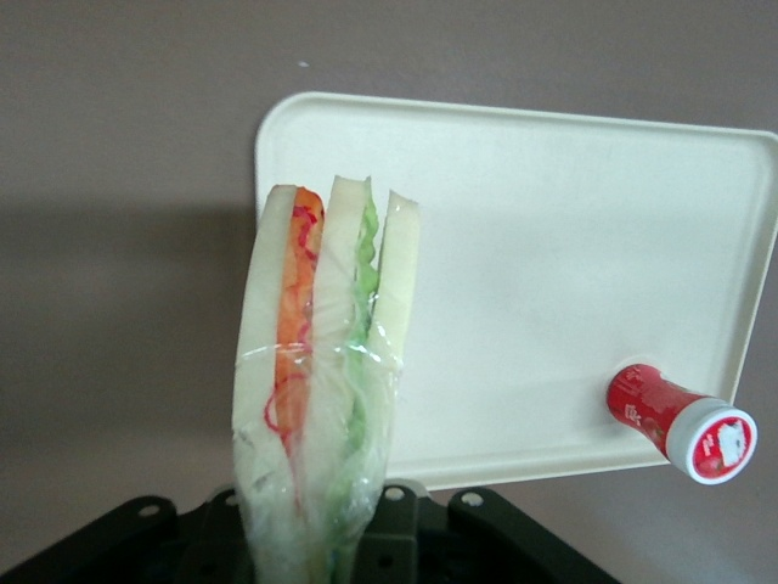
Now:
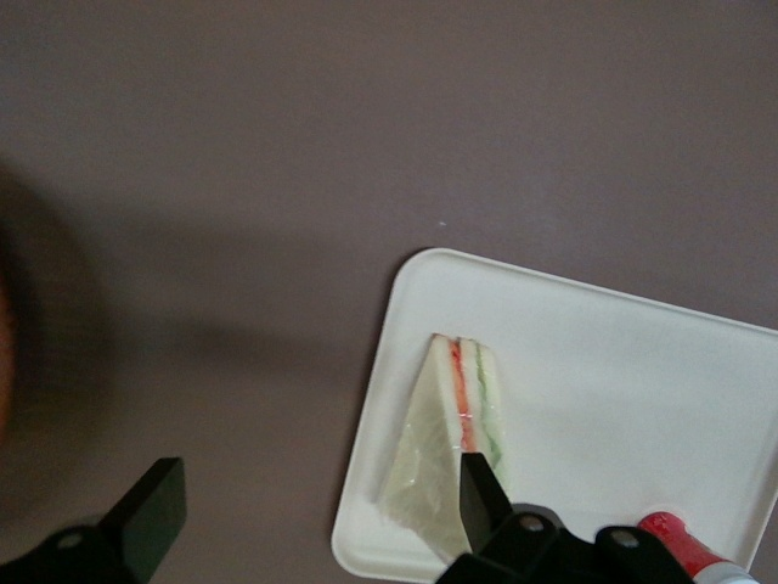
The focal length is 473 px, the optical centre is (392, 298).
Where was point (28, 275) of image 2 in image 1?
out of view
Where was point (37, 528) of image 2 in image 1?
out of view
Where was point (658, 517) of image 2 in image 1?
[631, 371]
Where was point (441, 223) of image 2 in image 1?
[301, 61]
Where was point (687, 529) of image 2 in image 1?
[663, 376]
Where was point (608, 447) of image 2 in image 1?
[563, 304]
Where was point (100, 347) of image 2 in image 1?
out of view
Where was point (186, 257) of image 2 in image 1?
out of view
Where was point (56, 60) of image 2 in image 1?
out of view
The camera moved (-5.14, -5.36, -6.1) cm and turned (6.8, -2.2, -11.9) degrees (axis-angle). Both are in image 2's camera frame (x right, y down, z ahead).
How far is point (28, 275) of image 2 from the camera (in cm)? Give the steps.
Same point in image 1: out of view, so can't triangulate
Depth by eye: about 30.9 cm
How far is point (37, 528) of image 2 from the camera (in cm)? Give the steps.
Same point in image 1: out of view, so can't triangulate
Depth by eye: about 33.7 cm
